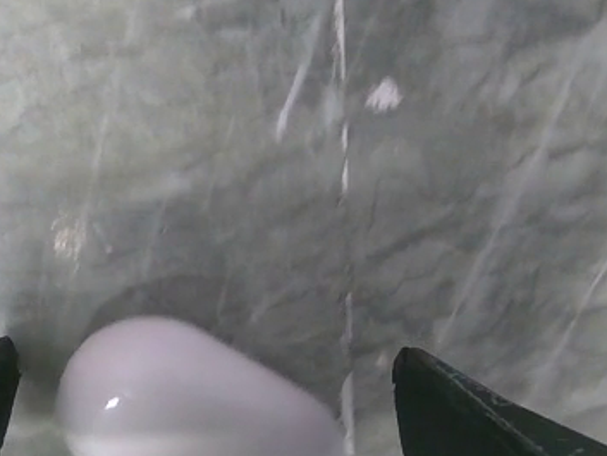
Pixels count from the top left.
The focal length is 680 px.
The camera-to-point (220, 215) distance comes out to 144 mm.
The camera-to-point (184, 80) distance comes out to 134 mm.
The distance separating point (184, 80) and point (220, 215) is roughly 29 mm.
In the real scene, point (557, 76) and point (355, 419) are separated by 89 mm, point to point.
